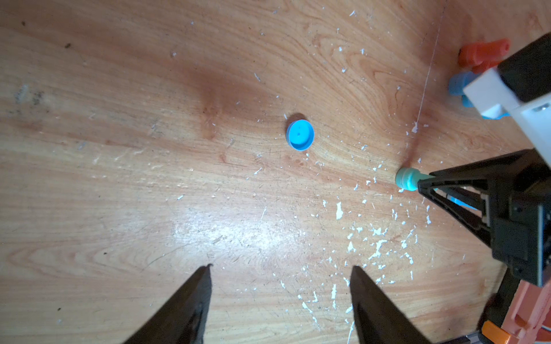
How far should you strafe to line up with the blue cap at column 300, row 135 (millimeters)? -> I'd say 20 mm right.
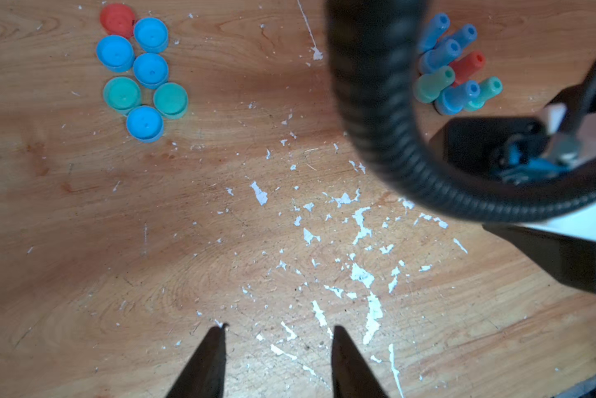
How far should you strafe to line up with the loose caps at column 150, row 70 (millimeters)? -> I'd say 101 mm left.
